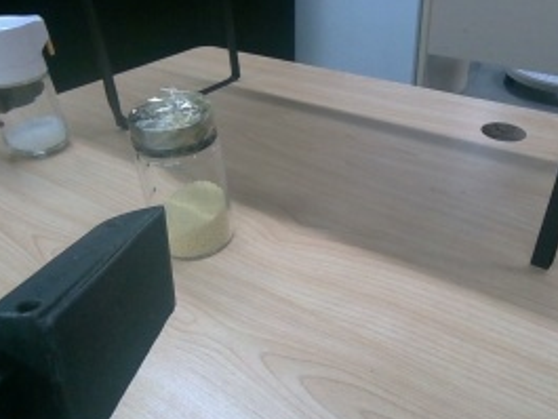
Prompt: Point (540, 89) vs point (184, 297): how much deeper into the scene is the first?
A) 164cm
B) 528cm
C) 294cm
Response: A) 164cm

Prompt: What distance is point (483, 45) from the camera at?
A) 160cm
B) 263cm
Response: A) 160cm

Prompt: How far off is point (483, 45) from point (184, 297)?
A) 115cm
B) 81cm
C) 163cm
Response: C) 163cm

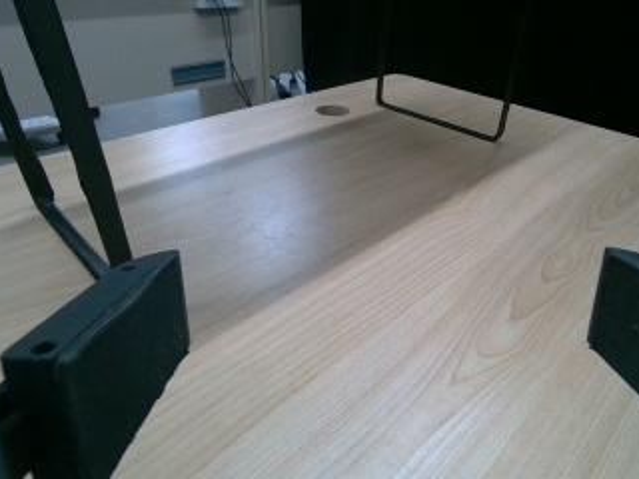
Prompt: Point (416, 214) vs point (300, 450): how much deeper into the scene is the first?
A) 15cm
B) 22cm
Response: B) 22cm

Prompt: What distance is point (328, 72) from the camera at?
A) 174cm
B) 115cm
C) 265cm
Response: A) 174cm

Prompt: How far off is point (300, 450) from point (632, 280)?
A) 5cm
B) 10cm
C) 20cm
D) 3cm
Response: C) 20cm

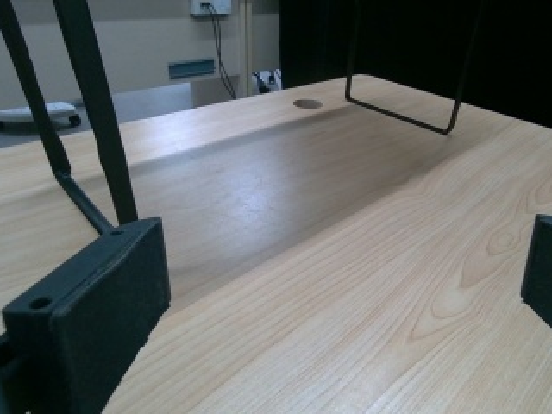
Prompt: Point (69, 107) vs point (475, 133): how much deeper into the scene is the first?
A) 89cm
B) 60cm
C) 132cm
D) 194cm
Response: C) 132cm

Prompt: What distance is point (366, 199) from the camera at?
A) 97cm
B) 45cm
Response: B) 45cm

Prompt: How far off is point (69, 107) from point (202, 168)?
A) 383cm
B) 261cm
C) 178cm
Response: C) 178cm

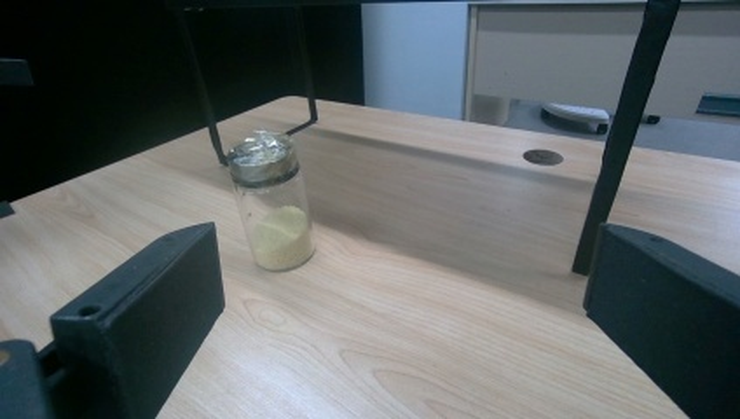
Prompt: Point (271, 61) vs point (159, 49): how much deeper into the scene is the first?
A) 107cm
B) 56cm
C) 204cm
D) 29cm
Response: D) 29cm

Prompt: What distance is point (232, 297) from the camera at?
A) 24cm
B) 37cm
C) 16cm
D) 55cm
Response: B) 37cm

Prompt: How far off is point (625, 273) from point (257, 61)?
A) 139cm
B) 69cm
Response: A) 139cm

